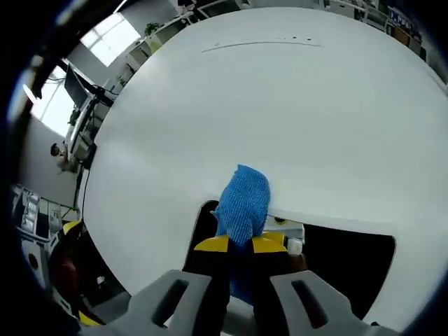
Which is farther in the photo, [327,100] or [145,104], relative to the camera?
[145,104]

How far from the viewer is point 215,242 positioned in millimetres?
91

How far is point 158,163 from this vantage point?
196mm

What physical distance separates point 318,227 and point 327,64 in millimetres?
253

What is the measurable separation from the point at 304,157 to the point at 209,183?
0.104m

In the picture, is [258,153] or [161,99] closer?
[258,153]

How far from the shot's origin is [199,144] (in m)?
0.181

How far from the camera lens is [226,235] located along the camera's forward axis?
100mm

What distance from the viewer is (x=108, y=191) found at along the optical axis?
0.229 metres

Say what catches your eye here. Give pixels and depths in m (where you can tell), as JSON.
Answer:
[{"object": "white table", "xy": [280, 106], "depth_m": 0.163}, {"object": "blue cleaning cloth", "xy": [242, 202], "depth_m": 0.110}, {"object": "mirror", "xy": [350, 258]}]

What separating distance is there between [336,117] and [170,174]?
22.1 cm

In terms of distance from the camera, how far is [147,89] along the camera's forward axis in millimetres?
314

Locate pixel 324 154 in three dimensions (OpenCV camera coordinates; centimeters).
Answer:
(9.4, -1.5, 12.9)

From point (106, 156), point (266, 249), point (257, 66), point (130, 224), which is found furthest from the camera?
point (106, 156)

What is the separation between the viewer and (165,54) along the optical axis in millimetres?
411

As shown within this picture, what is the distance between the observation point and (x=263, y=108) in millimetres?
170

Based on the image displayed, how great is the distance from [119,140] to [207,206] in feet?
0.971

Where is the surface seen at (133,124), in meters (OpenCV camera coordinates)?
(-0.224, -0.102, 0.268)
